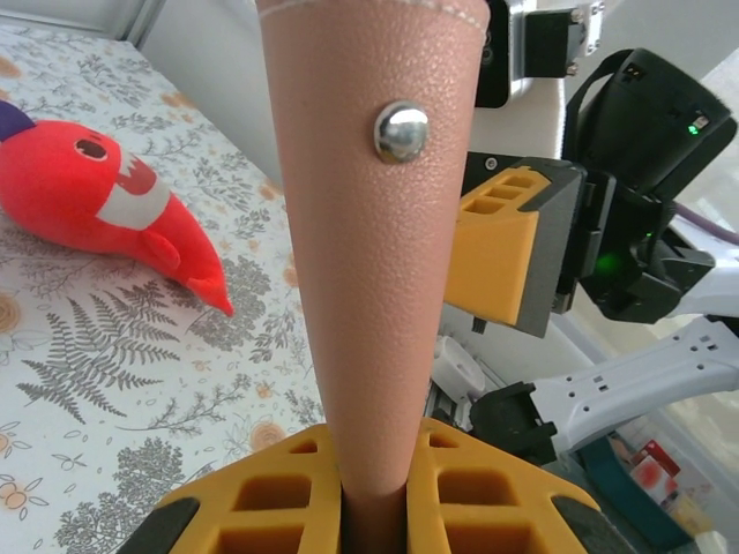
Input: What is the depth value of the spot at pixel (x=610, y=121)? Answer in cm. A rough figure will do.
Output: 22 centimeters
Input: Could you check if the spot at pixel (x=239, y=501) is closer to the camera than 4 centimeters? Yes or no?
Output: No
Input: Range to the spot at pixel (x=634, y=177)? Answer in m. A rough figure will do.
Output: 0.23 meters
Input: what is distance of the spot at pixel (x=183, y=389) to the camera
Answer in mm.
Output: 382 millimeters
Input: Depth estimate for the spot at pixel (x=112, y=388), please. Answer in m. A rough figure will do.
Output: 0.34 meters
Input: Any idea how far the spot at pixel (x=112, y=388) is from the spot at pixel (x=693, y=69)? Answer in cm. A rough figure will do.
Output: 81 centimeters
